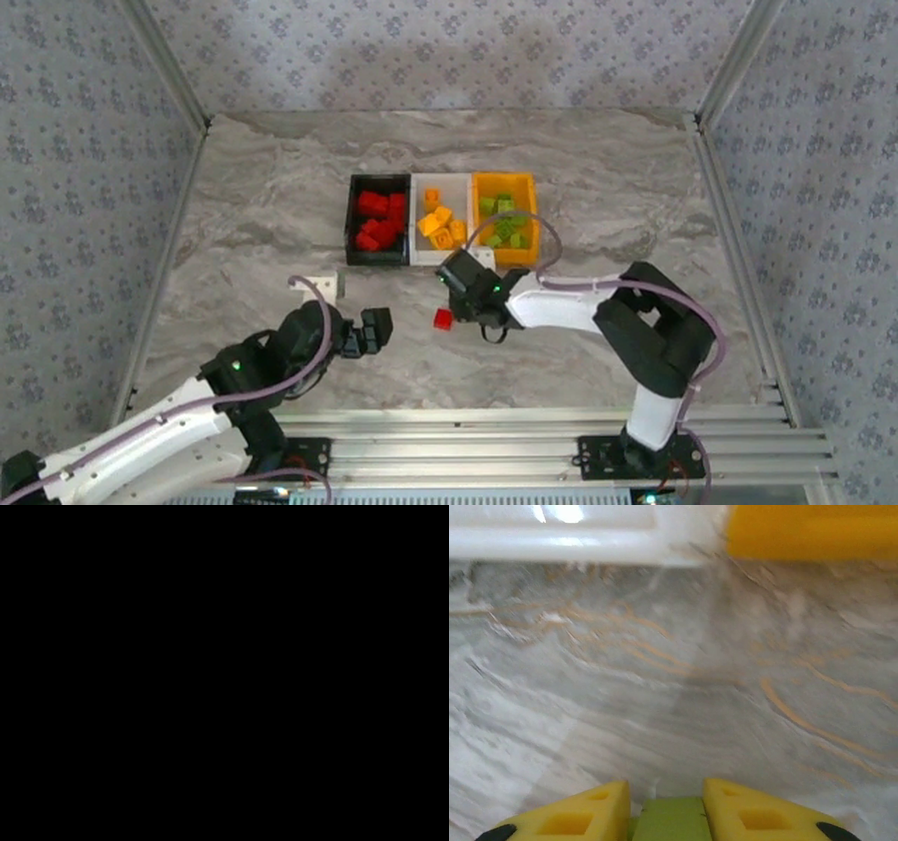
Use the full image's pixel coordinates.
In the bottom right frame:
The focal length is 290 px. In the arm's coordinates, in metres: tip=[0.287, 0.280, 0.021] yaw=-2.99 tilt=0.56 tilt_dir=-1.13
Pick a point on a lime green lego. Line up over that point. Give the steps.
Lime green lego: pixel (673, 833)
Where the gripper would land: (666, 793)
Offset right in the image ≈ 0.006 m
Offset up in the image ≈ -0.003 m
Image right, in the arm's axes = (cos(yaw), sin(yaw)) = (cos(-2.99), sin(-2.99)) = (-0.989, -0.151)
Image up, in the arm's axes = (-sin(yaw), cos(yaw)) = (0.151, -0.989)
Move = offset right × image right + offset up × image up = 0.006 × (-0.989, -0.151) + (-0.003) × (0.151, -0.989) = (-0.006, 0.002) m
Goal = tip + move = (0.287, 0.280) + (-0.006, 0.002) = (0.281, 0.282) m
Length of the move = √((-0.006)² + 0.002²) = 0.006 m
Lined up before moving (within 0.02 m)? 0.006 < 0.02, so yes
